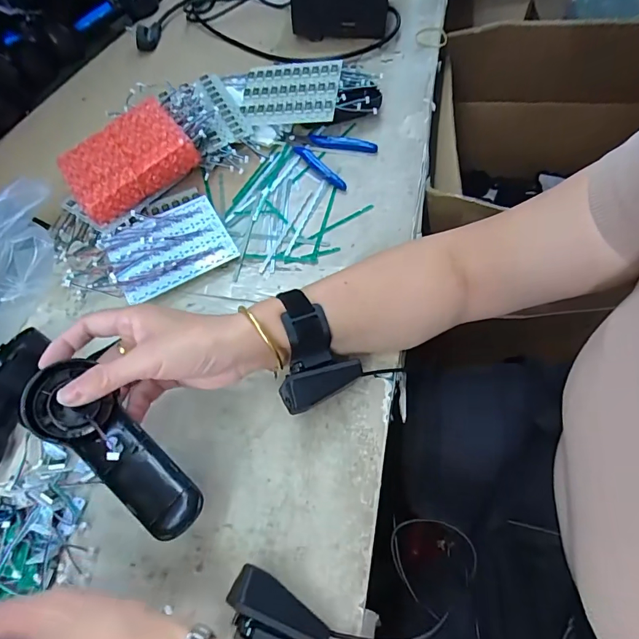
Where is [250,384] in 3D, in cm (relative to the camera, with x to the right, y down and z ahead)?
(-6.5, 6.1, 40.0)

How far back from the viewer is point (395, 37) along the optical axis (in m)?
0.619

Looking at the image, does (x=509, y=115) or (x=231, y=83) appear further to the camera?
(x=509, y=115)

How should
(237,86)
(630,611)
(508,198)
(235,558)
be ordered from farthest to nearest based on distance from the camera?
(508,198), (237,86), (235,558), (630,611)

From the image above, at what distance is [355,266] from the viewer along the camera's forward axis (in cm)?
37.3

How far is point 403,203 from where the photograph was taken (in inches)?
19.29

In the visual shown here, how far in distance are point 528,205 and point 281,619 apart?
34.8cm

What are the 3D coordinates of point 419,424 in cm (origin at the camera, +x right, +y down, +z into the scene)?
(10.8, 11.4, 46.2)

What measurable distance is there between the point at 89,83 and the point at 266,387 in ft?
1.958

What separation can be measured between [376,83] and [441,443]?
1.502 ft

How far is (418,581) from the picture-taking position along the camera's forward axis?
45.2cm

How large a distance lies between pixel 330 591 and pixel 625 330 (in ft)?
0.899

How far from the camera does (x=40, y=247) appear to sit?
0.438 m

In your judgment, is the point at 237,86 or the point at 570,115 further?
the point at 570,115

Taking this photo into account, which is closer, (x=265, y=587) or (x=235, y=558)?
(x=265, y=587)

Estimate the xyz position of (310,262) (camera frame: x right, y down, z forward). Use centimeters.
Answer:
(-1.0, -6.2, 46.3)

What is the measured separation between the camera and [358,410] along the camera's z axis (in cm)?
38.4

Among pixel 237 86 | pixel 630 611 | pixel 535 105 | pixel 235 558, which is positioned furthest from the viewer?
pixel 535 105

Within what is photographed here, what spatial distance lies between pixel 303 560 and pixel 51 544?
0.205 m

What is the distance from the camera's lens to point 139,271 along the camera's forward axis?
46.1cm

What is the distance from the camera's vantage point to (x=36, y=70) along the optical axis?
0.687 m

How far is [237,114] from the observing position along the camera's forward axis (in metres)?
0.555

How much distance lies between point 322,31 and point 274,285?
1.415 feet
